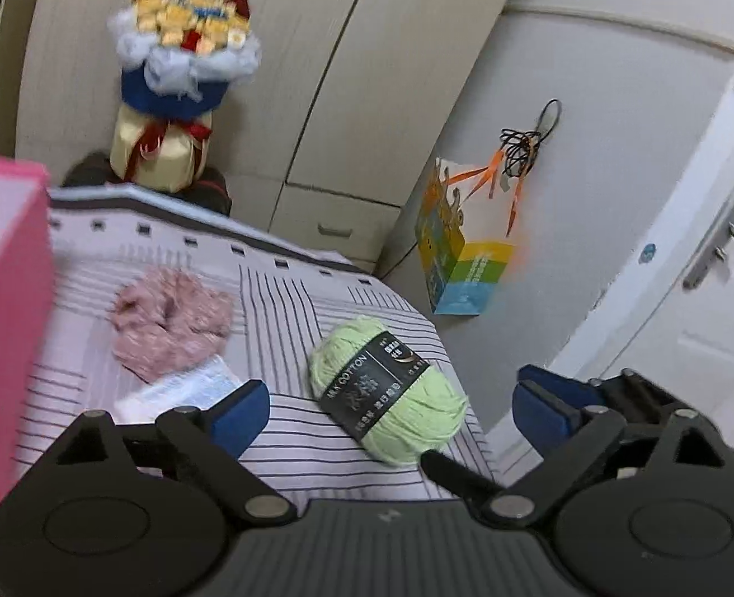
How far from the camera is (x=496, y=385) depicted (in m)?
0.751

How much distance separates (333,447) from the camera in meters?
0.294

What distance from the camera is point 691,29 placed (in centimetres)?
40.2

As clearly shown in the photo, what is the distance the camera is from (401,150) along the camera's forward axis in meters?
1.043

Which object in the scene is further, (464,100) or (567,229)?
(464,100)

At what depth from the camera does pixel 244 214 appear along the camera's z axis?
3.361ft

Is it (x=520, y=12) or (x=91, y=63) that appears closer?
(x=91, y=63)

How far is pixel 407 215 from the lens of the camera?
1169mm

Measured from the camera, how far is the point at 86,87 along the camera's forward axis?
0.671 m

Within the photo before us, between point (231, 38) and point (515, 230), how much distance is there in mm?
608

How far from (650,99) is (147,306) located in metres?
0.726

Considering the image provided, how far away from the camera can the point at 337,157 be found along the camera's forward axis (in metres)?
1.003

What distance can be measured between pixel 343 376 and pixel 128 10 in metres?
0.641

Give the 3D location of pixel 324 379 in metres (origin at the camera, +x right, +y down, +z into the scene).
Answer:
(-0.031, 0.058, 0.297)

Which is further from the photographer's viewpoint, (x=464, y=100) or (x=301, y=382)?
(x=464, y=100)

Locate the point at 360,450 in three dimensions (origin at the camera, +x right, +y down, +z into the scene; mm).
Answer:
(-6, 115, 302)

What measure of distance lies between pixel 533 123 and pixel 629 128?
0.828 feet

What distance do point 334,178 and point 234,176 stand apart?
10.02 inches

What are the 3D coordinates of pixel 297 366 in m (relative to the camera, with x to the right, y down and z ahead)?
(-0.058, 0.056, 0.342)

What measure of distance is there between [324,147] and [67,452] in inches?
38.92

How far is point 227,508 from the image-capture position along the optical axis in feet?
0.206

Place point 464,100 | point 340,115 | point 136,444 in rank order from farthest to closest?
1. point 464,100
2. point 340,115
3. point 136,444

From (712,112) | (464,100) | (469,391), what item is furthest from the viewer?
(464,100)
